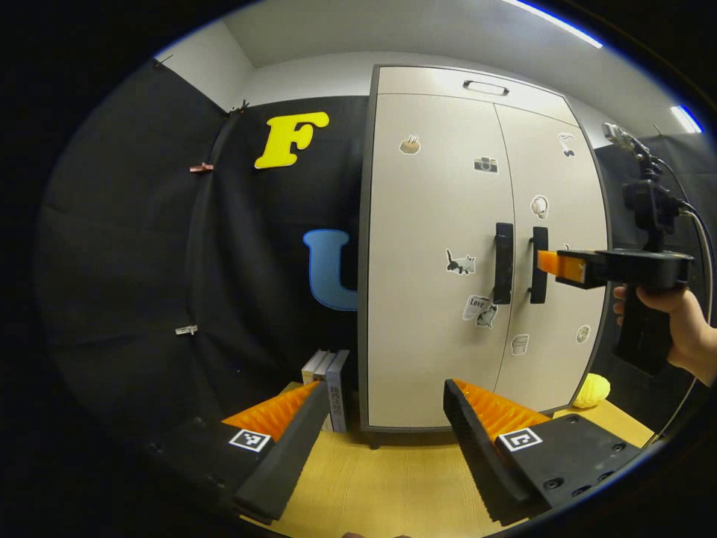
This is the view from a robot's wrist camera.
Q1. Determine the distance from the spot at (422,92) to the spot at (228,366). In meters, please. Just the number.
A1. 1.227

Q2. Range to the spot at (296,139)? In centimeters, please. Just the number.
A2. 80.6

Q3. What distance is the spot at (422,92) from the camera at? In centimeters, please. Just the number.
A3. 36.1

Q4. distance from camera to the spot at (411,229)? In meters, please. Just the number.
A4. 0.378

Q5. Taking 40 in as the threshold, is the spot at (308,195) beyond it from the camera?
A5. nope

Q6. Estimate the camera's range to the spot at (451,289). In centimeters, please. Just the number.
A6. 37.2

